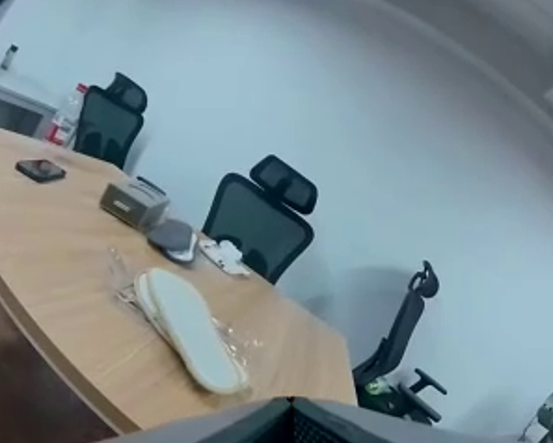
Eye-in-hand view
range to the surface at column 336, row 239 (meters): 1.76
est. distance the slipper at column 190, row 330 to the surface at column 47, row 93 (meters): 2.91
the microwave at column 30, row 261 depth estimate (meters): Not in the image.
